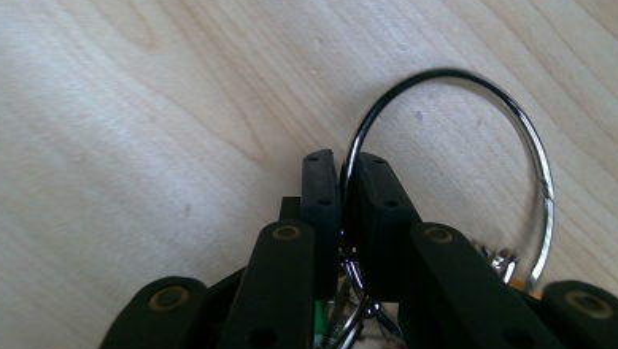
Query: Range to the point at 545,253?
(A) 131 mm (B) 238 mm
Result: (A) 131 mm
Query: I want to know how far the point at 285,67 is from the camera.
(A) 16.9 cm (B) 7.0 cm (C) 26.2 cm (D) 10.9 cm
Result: (D) 10.9 cm
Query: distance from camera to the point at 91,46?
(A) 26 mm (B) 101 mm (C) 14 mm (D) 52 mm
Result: (B) 101 mm
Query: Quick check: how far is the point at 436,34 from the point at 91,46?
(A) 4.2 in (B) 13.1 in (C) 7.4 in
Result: (A) 4.2 in
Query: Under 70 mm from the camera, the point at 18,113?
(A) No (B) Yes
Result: (A) No
